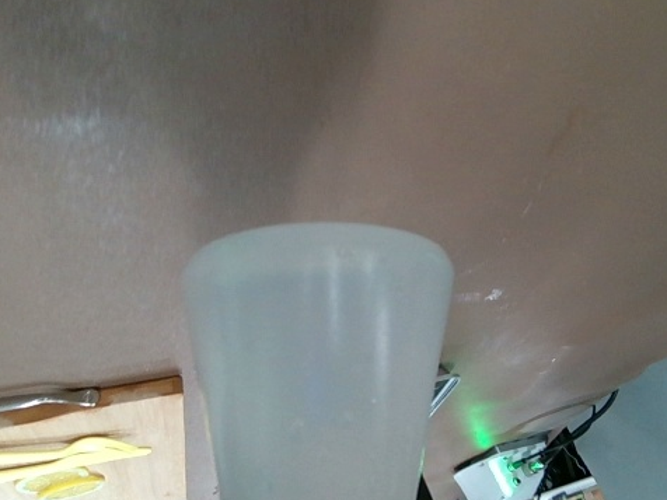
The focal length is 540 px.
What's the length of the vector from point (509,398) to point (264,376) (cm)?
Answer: 80.9cm.
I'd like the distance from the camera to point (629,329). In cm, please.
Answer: 72.3cm.
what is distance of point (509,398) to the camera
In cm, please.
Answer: 83.2cm.
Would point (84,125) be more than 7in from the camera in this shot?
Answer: Yes.
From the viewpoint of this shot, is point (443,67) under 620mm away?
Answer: Yes.
